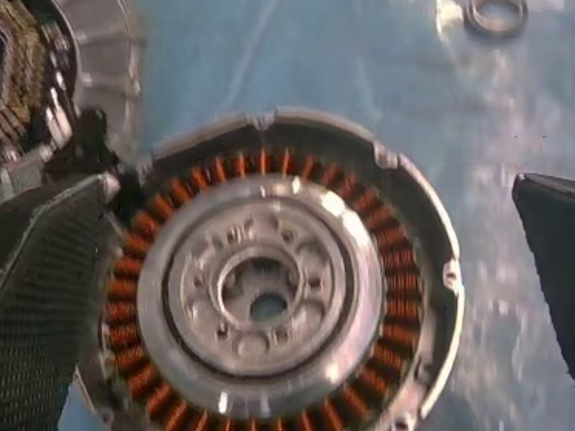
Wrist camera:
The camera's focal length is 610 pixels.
Looking through the camera, point x=23, y=323 is about 7.1 cm away.
The straight-line distance between the housing at x=271, y=302 and point x=218, y=407 is 2.9 cm.
Between point x=449, y=59 and the housing at x=271, y=302, the one more in the foreground is the housing at x=271, y=302.
Point x=218, y=407 sits 13.1 cm from the camera.
The distance from the camera to point x=413, y=397 is 13.0 cm.
distance from point x=466, y=141 to point x=246, y=96 is roughly 7.1 cm
Point x=422, y=11 is at a depth of 20.7 cm.
